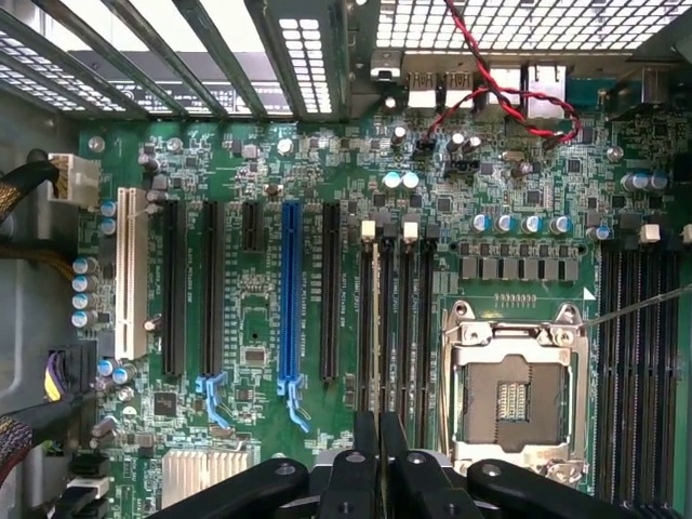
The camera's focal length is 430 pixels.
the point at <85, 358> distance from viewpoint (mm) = 216
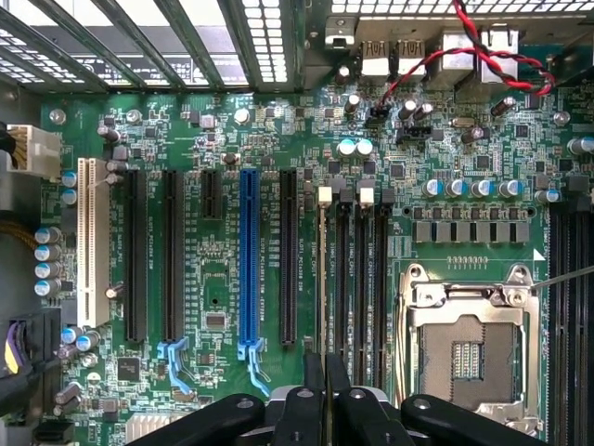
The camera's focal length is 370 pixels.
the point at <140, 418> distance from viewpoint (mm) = 195
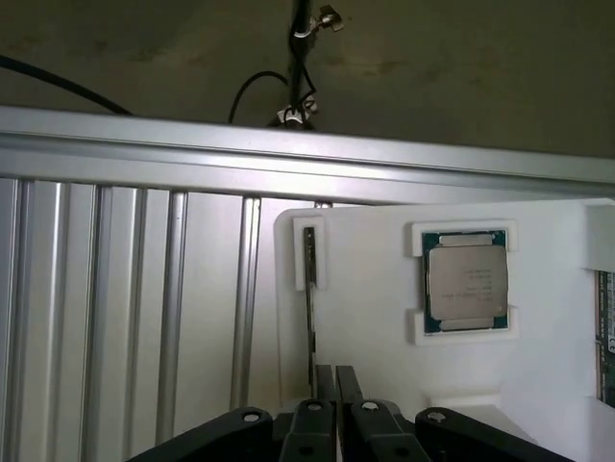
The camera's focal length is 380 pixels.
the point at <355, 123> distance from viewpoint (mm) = 1066
